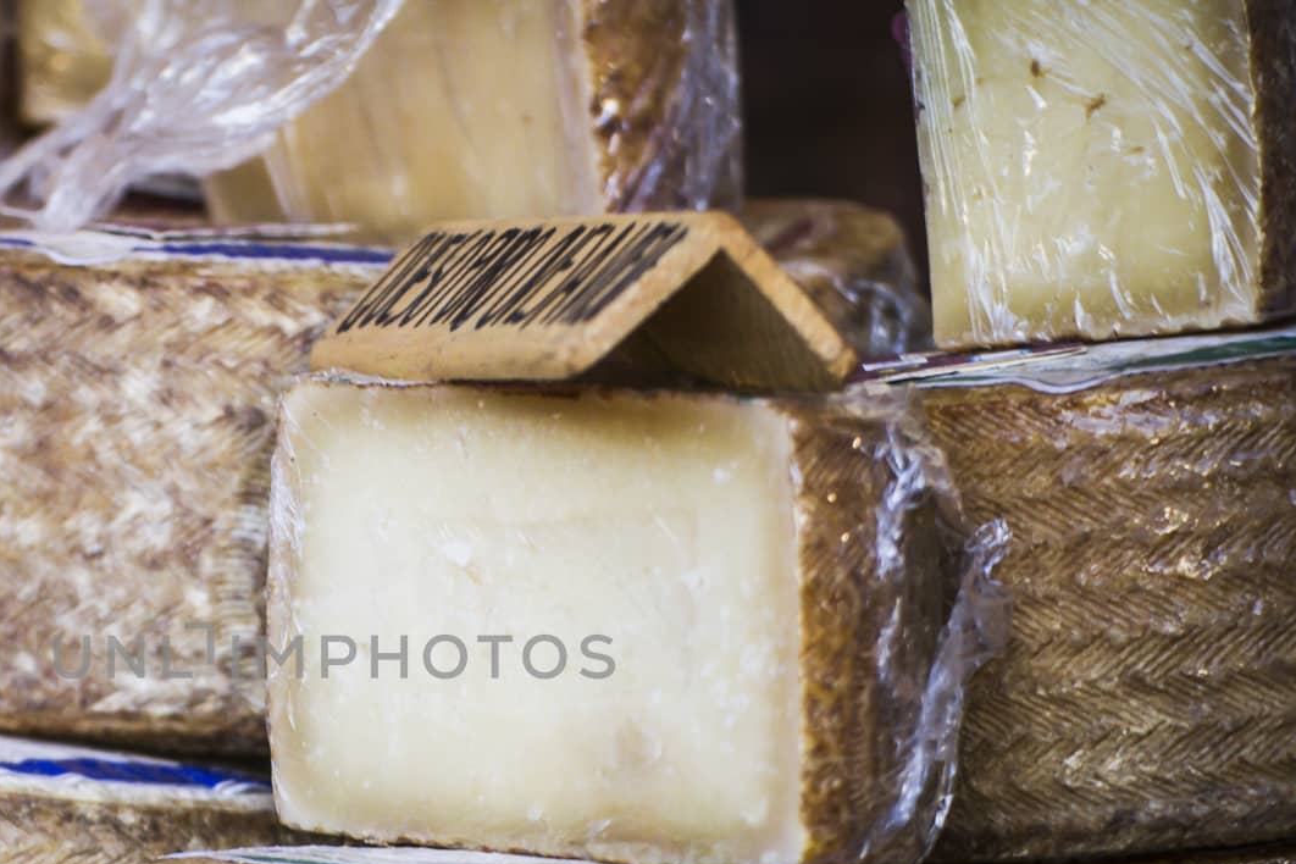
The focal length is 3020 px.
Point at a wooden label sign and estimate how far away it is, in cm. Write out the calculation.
Position in the image: (592, 306)
Edge pixels: (354, 306), (830, 322)
Span in the image = sqrt((830 - 354)^2 + (322 - 306)^2) = 476 px
Actual span: about 11.2 cm
Depth = focal length * actual span / span in the image = 3020 * 11.2 / 476 = 71.1 cm
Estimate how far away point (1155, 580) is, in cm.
76.2
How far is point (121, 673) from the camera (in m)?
0.851
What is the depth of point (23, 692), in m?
0.858
